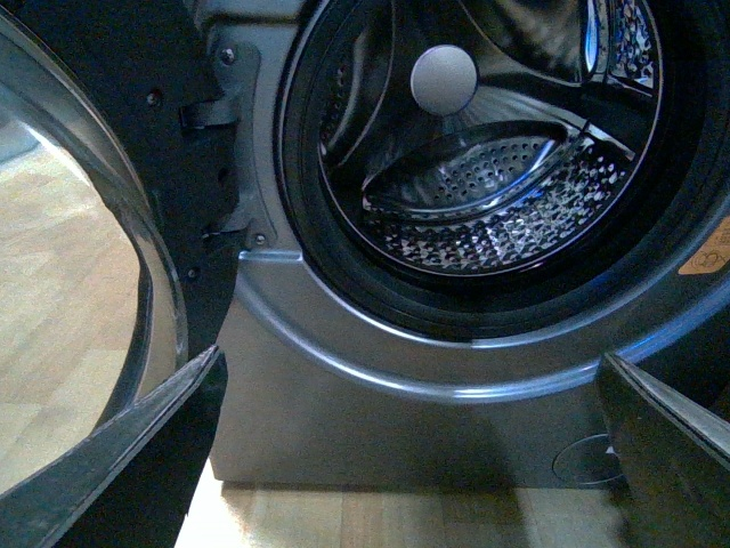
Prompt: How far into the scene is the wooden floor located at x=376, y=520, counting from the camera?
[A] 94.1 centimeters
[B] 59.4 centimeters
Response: [B]

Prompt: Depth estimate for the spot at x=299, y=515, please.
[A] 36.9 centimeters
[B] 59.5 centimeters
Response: [B]

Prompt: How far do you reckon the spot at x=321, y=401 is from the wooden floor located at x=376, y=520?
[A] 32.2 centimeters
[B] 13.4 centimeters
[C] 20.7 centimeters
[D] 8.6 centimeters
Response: [C]

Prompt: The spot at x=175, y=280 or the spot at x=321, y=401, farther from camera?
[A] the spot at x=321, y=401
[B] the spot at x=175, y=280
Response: [A]

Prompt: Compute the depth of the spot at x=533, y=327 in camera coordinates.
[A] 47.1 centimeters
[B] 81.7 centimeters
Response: [A]

